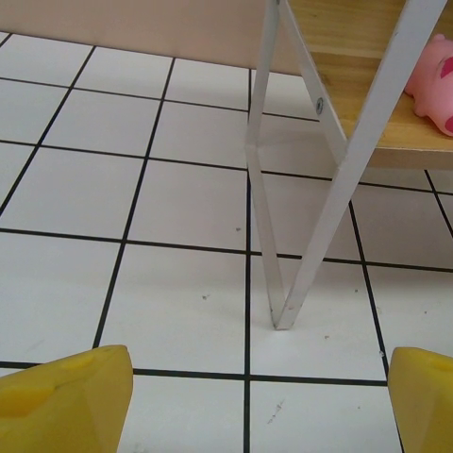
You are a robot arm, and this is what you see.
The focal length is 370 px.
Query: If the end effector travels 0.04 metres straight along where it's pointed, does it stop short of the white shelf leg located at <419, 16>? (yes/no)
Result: Yes.
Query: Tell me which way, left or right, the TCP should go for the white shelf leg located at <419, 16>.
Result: Right.
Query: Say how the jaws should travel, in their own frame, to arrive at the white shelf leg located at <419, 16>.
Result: Right 0.049 metres, up 0.080 metres and forward 0.063 metres.
